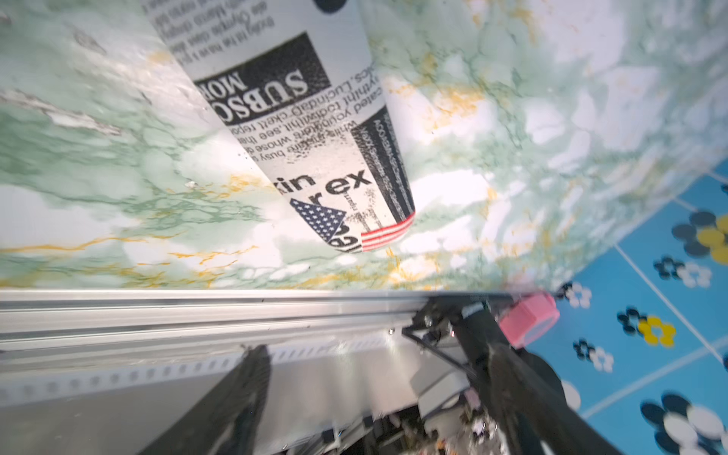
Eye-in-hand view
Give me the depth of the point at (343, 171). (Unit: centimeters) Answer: 12.5 centimeters.
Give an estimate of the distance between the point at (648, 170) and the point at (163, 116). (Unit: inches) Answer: 18.7 inches.
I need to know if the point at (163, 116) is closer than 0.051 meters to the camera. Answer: No.
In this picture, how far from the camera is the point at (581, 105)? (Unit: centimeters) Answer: 19.5 centimeters.
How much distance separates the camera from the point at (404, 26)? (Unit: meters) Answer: 0.115 meters.
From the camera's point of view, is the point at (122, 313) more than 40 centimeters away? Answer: No.
